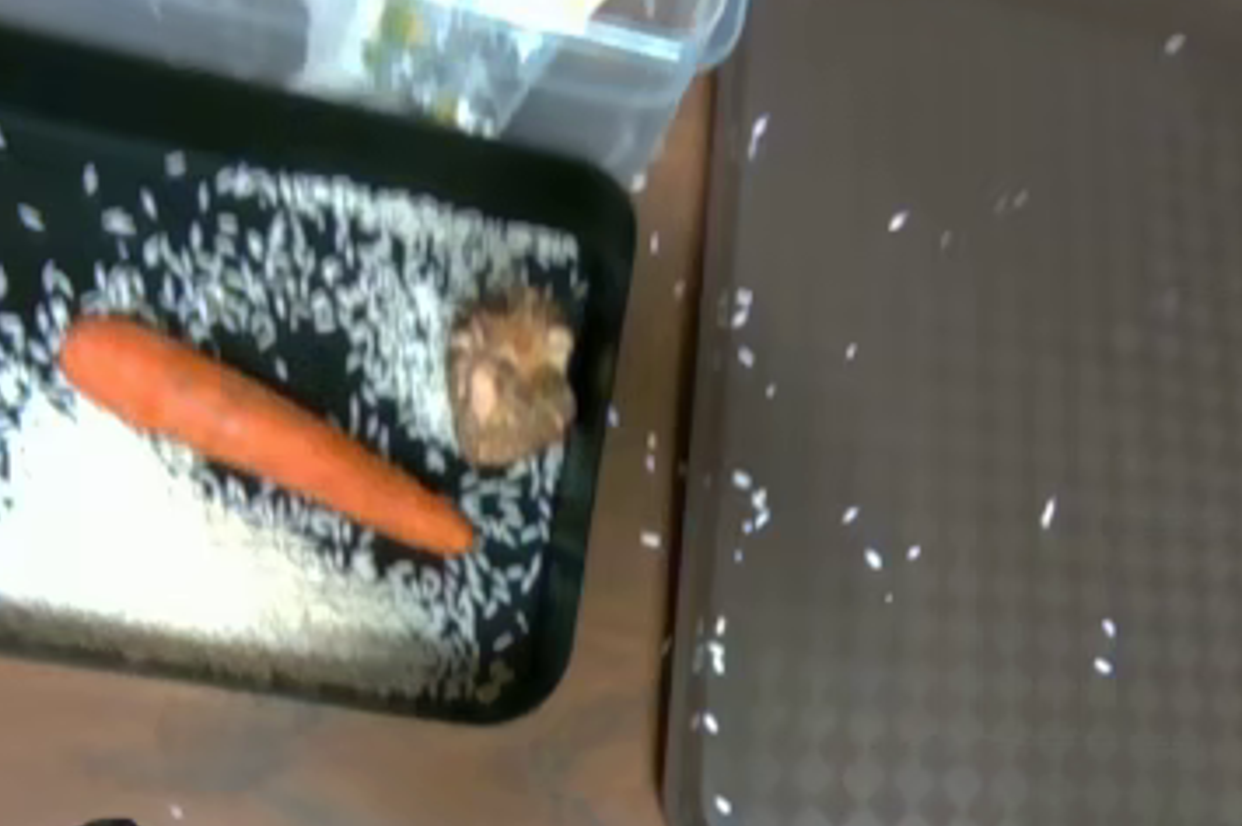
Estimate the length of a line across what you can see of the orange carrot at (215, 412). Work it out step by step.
Real span ≈ 13.5 cm
Edges: (64, 337), (471, 541)
Span in pixels = √((471 − 64)² + (541 − 337)²) = 455 px
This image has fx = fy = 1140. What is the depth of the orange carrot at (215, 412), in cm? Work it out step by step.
Depth = focal length × real span ÷ span in pixels = 1140 × 13.5 ÷ 455 = 33.8 cm
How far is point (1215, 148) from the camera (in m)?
0.489
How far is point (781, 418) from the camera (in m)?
0.407
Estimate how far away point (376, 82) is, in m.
0.357
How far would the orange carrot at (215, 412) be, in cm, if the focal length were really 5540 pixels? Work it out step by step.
Depth = focal length × real span ÷ span in pixels = 5540 × 13.5 ÷ 455 = 164.4 cm
